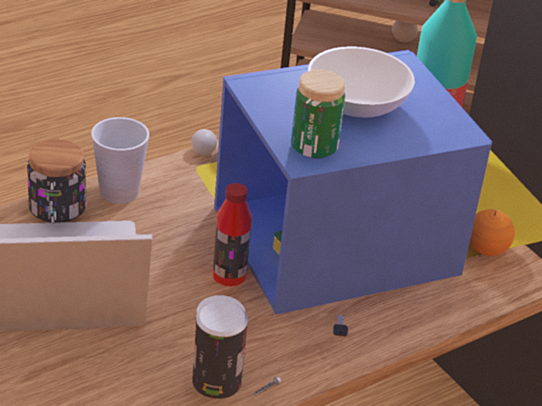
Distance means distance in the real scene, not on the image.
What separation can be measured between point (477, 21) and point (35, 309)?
60.98 inches

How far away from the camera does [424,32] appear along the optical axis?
207.3cm

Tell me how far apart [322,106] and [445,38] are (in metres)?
0.42

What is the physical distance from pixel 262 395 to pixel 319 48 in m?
1.50

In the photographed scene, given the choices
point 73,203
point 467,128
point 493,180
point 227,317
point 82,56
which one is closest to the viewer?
point 227,317

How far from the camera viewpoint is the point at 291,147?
178.2 cm

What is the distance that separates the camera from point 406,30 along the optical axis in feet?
10.22

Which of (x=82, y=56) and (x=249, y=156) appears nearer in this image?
(x=249, y=156)

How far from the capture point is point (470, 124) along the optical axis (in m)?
1.86

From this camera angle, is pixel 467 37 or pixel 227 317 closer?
pixel 227 317

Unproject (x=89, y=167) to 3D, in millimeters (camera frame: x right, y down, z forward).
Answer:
(-469, -93, 3396)

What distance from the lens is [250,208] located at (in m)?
2.05

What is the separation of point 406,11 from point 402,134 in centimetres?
121.4

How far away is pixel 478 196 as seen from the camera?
1883 mm

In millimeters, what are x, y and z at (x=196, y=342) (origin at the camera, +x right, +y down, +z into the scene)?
(-95, 180, 1690)

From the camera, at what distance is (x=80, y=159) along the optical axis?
6.415 ft

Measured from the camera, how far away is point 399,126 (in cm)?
184.5

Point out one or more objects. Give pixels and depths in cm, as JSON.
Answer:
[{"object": "jar", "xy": [318, 113], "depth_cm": 171.5}]
